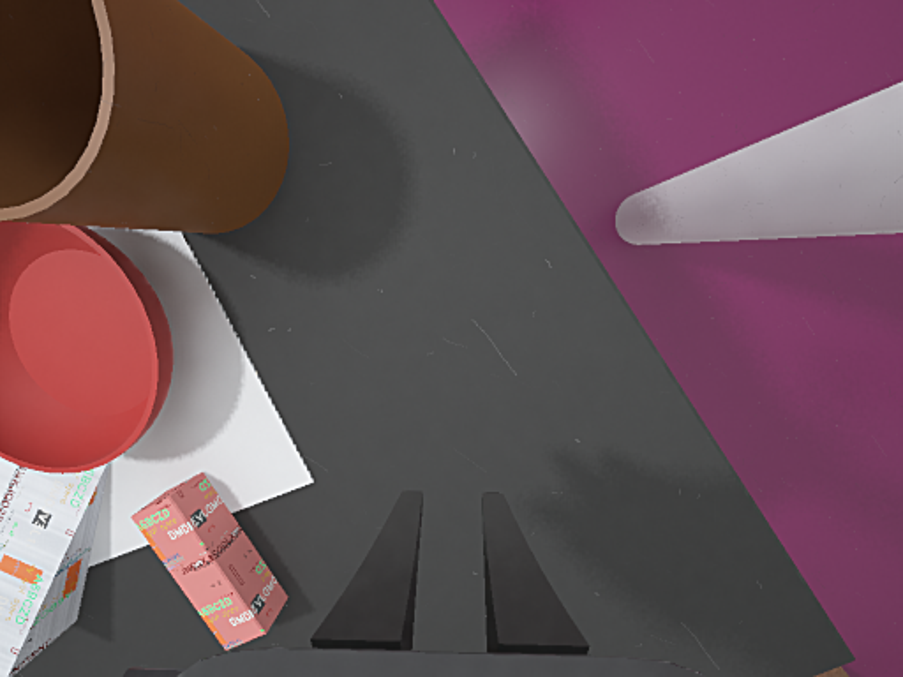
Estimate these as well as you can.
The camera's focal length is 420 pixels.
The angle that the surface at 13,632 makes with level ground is 18°.
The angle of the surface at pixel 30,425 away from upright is 35°.
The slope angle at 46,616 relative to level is 90°.
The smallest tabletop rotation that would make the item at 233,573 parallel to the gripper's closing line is 60°.
